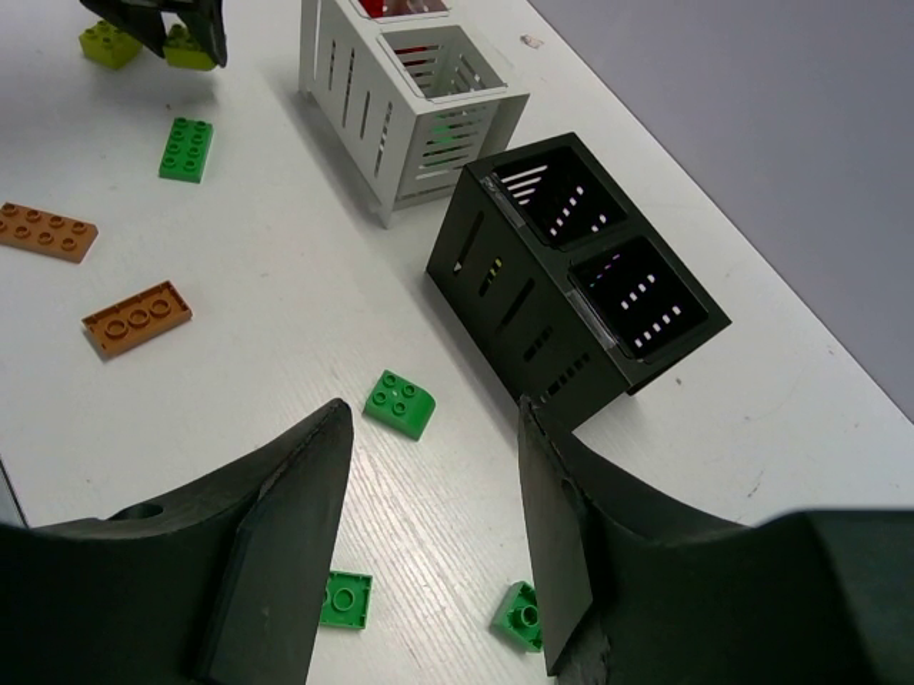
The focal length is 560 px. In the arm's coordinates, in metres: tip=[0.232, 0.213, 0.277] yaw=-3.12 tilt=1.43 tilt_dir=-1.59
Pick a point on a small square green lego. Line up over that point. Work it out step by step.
Small square green lego: at (397, 403)
Going straight down, the gripper lands at: (340, 572)
Error right in the image: about 0.026 m
Error up in the image: about 0.114 m
Image right, in the arm's axes = (cos(yaw), sin(yaw)) = (cos(-3.12), sin(-3.12)) = (-1.000, -0.022)
Image up, in the arm's axes = (-sin(yaw), cos(yaw)) = (0.022, -1.000)
Move = error right * image right + error up * image up = 0.026 * (-1.000, -0.022) + 0.114 * (0.022, -1.000) = (-0.023, -0.115) m
New position = tip + move = (0.232, 0.213) + (-0.023, -0.115) = (0.209, 0.098) m
Distance to move = sqrt((-0.023)^2 + (-0.115)^2) = 0.117 m
Lined up before the move (within 0.02 m)? 0.117 >= 0.02, so no
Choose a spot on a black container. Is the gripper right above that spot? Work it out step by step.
Black container: at (576, 300)
Going straight down, the gripper lands at: (340, 572)
Error right in the image: about 0.119 m
Error up in the image: about 0.148 m
Image right, in the arm's axes = (cos(yaw), sin(yaw)) = (cos(-3.12), sin(-3.12)) = (-1.000, -0.022)
Image up, in the arm's axes = (-sin(yaw), cos(yaw)) = (0.022, -1.000)
Move = error right * image right + error up * image up = 0.119 * (-1.000, -0.022) + 0.148 * (0.022, -1.000) = (-0.116, -0.151) m
New position = tip + move = (0.232, 0.213) + (-0.116, -0.151) = (0.116, 0.062) m
Distance to move = sqrt((-0.116)^2 + (-0.151)^2) = 0.190 m
Lined up (within 0.02 m)? 0.190 >= 0.02, so no
